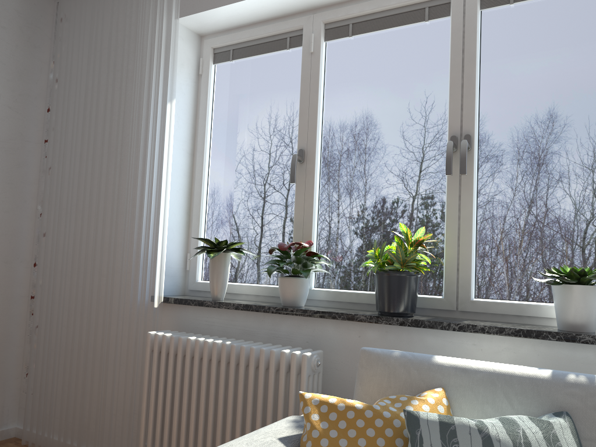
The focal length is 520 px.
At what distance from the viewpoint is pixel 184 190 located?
2.91 metres

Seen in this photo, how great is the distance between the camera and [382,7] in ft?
8.06

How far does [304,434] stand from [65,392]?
77.1 inches

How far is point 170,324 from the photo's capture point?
8.70 feet

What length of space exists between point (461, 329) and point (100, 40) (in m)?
2.53

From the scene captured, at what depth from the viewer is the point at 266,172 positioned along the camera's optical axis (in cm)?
275

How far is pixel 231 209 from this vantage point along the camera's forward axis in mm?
2843

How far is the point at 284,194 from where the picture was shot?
2681 mm

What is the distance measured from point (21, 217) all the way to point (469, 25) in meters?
2.78

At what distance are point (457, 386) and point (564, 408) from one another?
0.29 meters

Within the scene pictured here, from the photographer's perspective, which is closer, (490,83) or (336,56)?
(490,83)

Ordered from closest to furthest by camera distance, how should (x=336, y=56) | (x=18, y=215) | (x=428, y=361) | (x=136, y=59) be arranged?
1. (x=428, y=361)
2. (x=336, y=56)
3. (x=136, y=59)
4. (x=18, y=215)

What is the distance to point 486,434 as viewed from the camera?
4.22ft

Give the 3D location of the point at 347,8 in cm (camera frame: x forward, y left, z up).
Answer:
(255, -25, 111)

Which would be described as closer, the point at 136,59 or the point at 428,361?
the point at 428,361

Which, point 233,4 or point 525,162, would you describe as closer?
point 525,162

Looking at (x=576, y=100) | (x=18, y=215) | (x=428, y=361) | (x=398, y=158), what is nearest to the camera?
(x=428, y=361)

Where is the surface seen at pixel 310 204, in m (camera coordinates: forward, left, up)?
(2.55, -0.06, 0.14)

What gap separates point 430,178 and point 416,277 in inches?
19.1

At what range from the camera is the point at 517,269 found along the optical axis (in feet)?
6.85

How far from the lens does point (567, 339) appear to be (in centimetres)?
173

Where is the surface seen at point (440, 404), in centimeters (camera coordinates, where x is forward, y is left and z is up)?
(152, -42, -50)

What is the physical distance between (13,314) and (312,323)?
2.05 m
